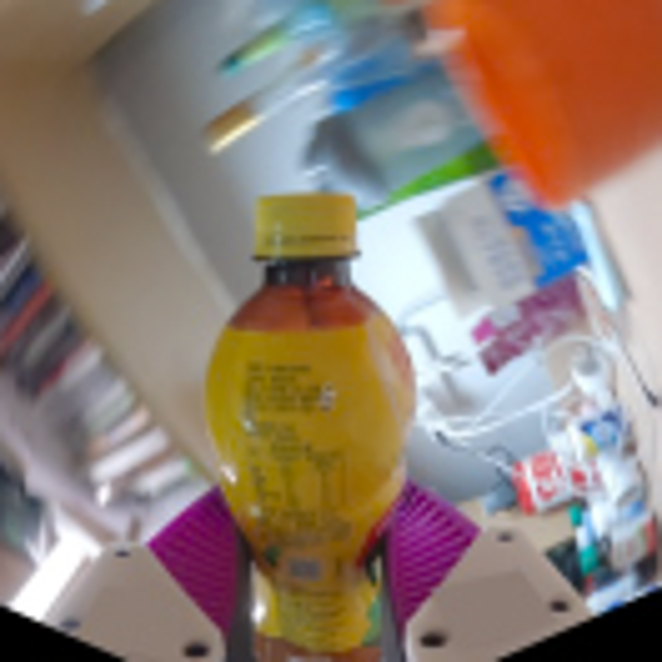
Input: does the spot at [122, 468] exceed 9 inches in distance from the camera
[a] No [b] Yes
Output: b
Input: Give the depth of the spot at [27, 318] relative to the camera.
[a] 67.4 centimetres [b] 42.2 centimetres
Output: b
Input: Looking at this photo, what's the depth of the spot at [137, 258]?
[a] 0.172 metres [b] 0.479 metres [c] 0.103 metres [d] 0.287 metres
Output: b
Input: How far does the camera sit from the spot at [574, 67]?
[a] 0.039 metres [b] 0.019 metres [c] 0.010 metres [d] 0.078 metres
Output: d
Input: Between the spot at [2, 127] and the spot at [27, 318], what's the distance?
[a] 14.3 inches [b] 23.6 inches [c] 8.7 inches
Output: c
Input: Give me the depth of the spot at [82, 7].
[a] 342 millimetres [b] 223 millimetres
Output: a
